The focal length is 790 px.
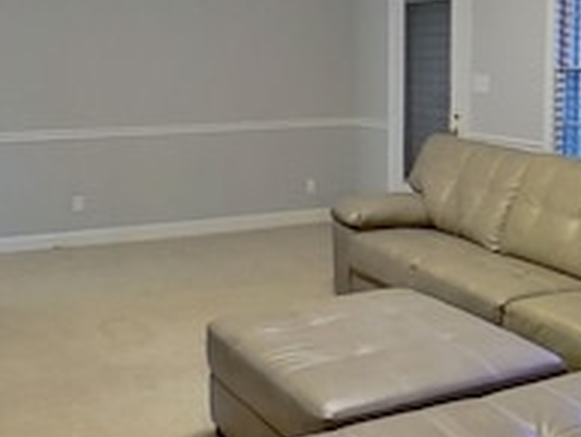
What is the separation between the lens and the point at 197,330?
4.00 metres

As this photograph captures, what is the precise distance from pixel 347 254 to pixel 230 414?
157 centimetres

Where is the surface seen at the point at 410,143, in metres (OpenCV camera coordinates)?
(0.90, -0.59, 6.02)

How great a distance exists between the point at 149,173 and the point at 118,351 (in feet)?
7.84

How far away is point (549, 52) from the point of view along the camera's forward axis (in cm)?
451

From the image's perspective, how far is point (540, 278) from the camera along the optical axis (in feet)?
10.8

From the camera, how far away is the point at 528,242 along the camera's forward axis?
3632mm

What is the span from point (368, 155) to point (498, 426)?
4617mm

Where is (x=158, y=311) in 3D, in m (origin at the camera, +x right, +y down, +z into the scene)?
(-0.71, 0.48, 4.27)

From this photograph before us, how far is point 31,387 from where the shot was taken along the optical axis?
333cm

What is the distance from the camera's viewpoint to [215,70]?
5.96 metres

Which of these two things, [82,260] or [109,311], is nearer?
[109,311]

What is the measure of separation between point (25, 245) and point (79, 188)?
55 centimetres

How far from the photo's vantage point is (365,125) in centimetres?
646

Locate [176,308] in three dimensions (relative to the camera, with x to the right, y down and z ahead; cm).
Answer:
(-62, 47, 432)

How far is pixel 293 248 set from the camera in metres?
5.62

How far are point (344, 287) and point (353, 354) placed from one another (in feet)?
5.71

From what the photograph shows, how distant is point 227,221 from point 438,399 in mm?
4076

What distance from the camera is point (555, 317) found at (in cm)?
283

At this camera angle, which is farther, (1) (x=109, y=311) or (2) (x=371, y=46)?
(2) (x=371, y=46)
